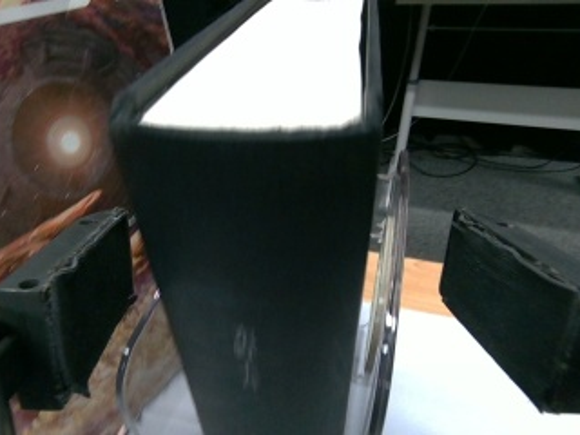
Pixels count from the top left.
<question>The black book at [261, 245] from the spot at pixel [71, 216], distance?
1: 22 centimeters
2: 33 centimeters
3: 15 centimeters</question>
<answer>3: 15 centimeters</answer>
<question>Distance, the spot at pixel [553, 86] to the spot at pixel [419, 327]?
1: 39 centimeters
2: 165 centimeters
3: 337 centimeters
4: 81 centimeters</question>
<answer>2: 165 centimeters</answer>
<question>When you look at this photo, can you tell me which of the two, the spot at pixel [553, 86] or the black book at [261, 245], is positioned farther away from the camera that took it?
1: the black book at [261, 245]
2: the spot at pixel [553, 86]</question>
<answer>2: the spot at pixel [553, 86]</answer>
<question>Compare the spot at pixel [51, 57] with the spot at pixel [455, 138]: which one is closer to the camera?
1: the spot at pixel [455, 138]
2: the spot at pixel [51, 57]</question>
<answer>2: the spot at pixel [51, 57]</answer>
